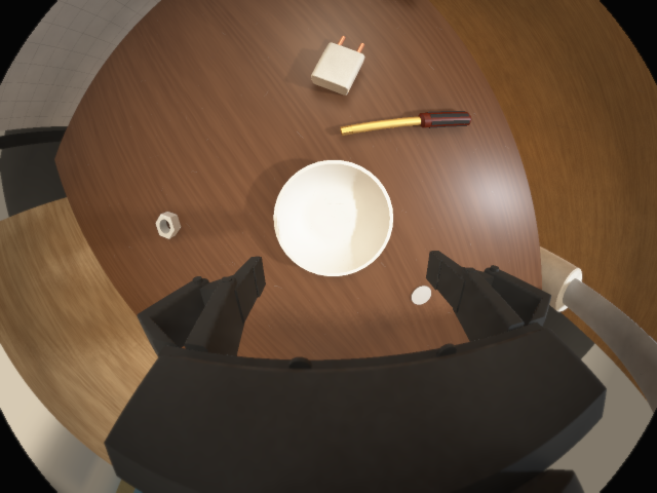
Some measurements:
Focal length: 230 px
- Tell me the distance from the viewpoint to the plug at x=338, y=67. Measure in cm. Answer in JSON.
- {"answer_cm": 15.1}
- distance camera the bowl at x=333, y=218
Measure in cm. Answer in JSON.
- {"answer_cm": 21.5}
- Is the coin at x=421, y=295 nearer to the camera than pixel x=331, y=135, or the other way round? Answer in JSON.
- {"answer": "pixel x=331, y=135"}
